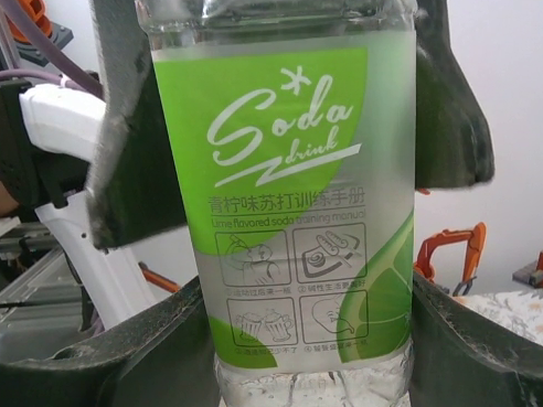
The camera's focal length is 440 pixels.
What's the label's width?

approx. 5.0 cm

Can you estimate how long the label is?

approx. 7.4 cm

